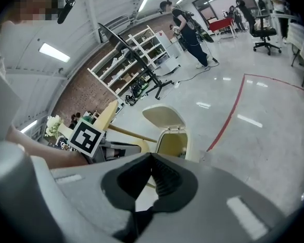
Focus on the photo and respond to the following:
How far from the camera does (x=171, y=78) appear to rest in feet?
6.371

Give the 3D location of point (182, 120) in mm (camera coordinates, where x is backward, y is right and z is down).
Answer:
(-355, 142, -4)

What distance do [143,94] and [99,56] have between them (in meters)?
2.544

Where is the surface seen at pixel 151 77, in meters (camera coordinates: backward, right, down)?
(-1.770, -0.005, -1.090)

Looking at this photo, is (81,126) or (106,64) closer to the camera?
(81,126)

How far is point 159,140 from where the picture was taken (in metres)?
0.511

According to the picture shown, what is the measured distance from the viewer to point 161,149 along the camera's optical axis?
513 mm

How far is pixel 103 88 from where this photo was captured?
9.430 ft

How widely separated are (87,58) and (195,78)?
3.889m

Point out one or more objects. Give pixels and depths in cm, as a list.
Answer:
- bin (172, 143): 60.4 cm

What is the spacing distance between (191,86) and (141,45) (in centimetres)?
321.9

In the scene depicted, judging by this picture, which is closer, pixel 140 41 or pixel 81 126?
pixel 81 126

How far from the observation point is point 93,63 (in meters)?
2.271

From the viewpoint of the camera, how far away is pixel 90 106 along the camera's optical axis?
2900 millimetres

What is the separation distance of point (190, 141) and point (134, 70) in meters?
3.640

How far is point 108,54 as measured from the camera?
1.948 meters

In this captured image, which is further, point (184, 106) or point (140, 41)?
point (140, 41)

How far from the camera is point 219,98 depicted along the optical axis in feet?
2.523
